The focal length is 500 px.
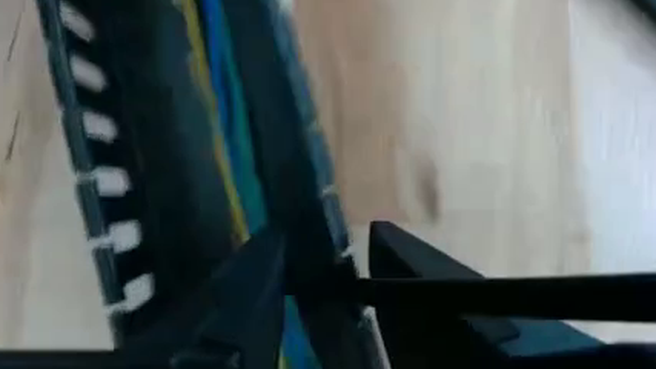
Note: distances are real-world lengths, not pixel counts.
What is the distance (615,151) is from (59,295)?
0.182 meters

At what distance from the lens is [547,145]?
0.534ft

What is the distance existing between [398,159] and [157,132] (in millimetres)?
75

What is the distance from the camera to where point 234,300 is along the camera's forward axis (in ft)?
0.229

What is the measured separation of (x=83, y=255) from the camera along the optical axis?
0.155 metres

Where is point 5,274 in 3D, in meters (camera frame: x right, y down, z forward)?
(-0.103, 0.029, 0.154)

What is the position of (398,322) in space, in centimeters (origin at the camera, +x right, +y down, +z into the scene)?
(1.2, 2.4, 8.8)

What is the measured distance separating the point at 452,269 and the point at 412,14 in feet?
0.361

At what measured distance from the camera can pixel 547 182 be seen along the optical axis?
0.530 ft

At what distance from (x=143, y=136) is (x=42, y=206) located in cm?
4.7

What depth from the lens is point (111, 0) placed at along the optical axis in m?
0.144

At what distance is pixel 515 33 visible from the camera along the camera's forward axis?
0.548ft

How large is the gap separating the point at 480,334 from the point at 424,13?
129mm

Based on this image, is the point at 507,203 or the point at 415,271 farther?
the point at 507,203

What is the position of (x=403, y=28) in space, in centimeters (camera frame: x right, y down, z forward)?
(2.5, -5.2, 16.6)

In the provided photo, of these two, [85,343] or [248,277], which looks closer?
[248,277]

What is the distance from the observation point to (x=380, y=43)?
16.6cm

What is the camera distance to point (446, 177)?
16.1 cm

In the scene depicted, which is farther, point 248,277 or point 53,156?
point 53,156

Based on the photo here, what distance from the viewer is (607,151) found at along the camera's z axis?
16.3cm

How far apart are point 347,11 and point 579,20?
3.03 inches
